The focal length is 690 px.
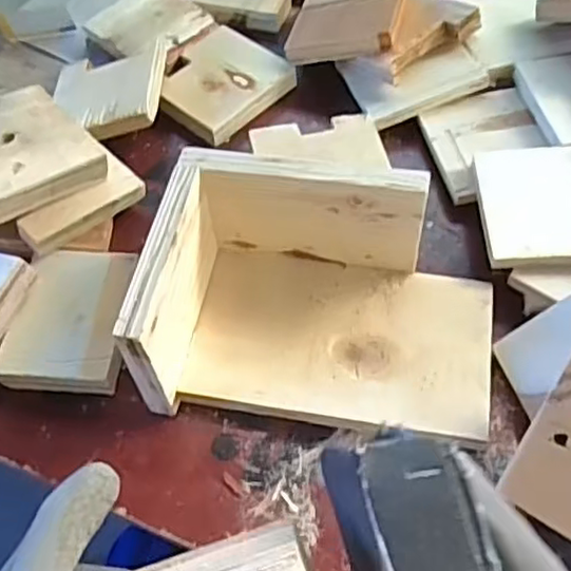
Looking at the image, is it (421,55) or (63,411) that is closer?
(63,411)

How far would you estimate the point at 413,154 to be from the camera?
1.686 ft

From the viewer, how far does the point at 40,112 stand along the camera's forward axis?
470 millimetres

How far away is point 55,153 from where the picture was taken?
0.449 m

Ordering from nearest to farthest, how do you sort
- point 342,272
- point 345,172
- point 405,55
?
point 345,172 → point 342,272 → point 405,55

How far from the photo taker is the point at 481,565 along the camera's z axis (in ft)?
0.729

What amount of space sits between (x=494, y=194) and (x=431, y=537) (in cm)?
27.7

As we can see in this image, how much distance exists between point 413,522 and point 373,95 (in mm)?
367

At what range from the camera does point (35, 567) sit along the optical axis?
0.770ft

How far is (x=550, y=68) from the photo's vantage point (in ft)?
1.658

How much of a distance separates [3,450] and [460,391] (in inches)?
10.42

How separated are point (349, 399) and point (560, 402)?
0.111m

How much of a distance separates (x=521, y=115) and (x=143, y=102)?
0.276 metres

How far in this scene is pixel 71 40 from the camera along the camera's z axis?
588 mm

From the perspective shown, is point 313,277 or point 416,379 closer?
point 416,379

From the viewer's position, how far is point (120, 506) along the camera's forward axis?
384 mm

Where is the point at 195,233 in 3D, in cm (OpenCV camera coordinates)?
(-5.2, -3.0, 39.9)

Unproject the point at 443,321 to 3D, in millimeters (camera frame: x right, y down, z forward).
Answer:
(94, 21, 417)

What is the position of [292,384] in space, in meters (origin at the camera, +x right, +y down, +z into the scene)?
(0.004, 0.057, 0.403)

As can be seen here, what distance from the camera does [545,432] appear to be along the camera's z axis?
358 millimetres

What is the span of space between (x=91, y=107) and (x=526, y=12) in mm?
347

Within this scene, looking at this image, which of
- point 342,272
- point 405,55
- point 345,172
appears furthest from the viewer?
point 405,55
